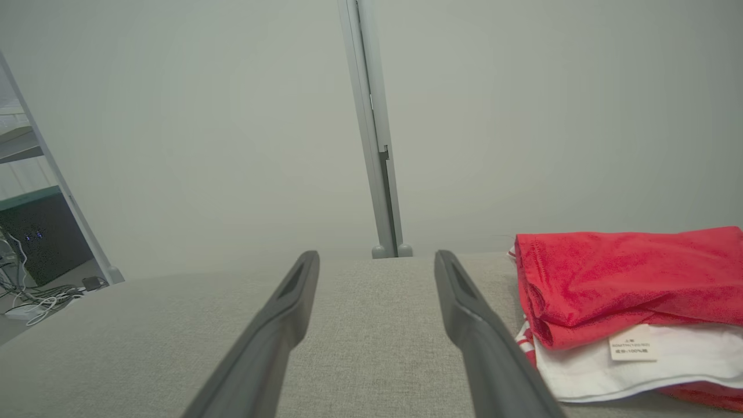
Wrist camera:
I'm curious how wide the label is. 1.0 in
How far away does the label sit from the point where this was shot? 7.4 in
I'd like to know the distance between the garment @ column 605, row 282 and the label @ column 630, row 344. 2.0 in
